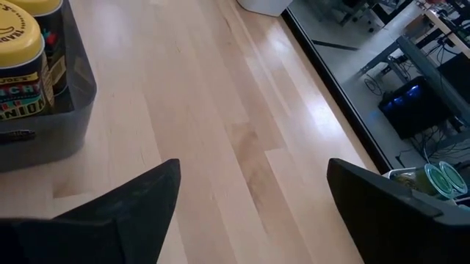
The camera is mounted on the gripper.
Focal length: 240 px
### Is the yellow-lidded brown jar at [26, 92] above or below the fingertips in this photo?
above

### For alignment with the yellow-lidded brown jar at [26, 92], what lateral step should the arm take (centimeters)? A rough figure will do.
left: 14 cm

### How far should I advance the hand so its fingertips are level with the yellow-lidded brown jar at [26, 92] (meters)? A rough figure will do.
0.05 m

